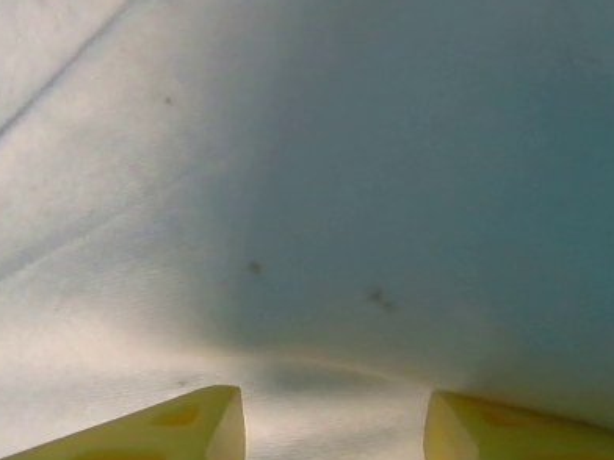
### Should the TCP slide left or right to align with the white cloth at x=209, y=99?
left

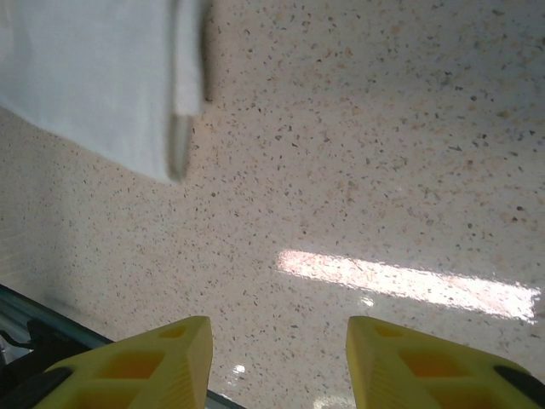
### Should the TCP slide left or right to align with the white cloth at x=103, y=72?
left

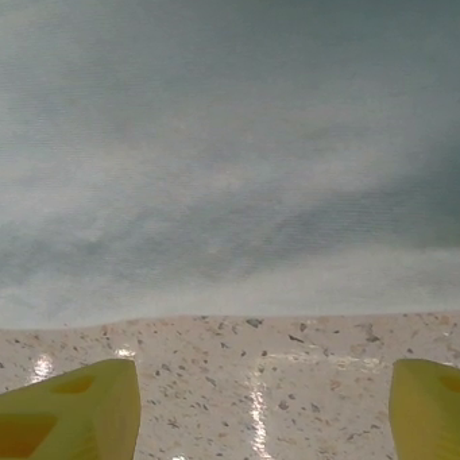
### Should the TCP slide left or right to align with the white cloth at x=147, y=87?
left

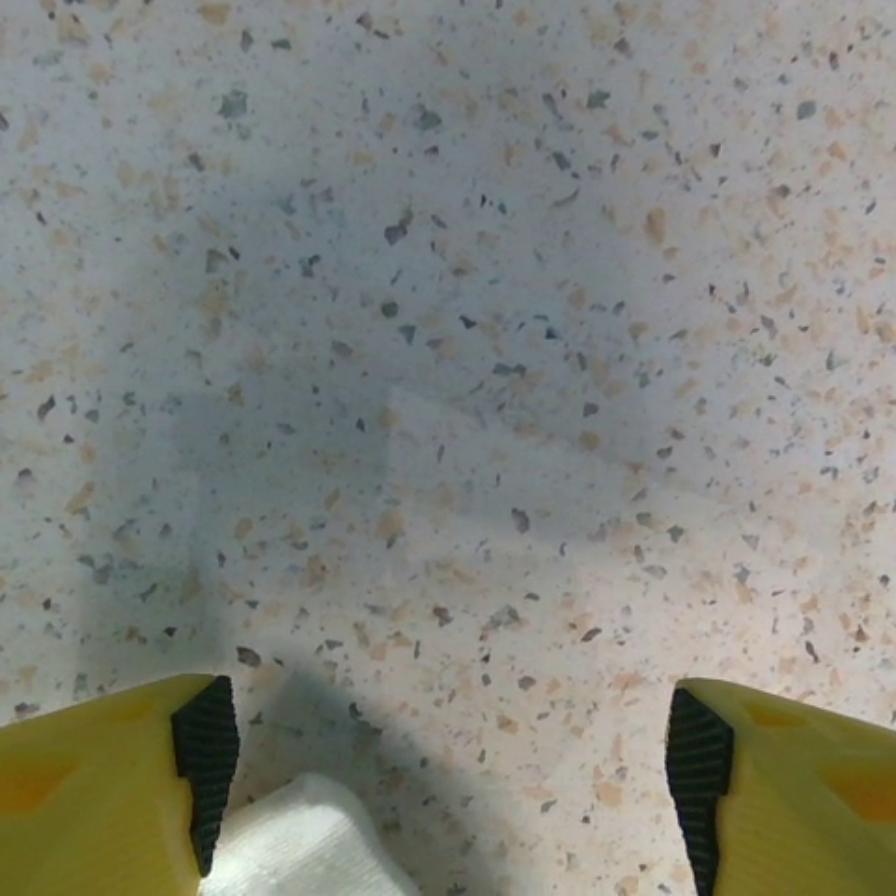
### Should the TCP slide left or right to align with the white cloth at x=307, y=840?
left

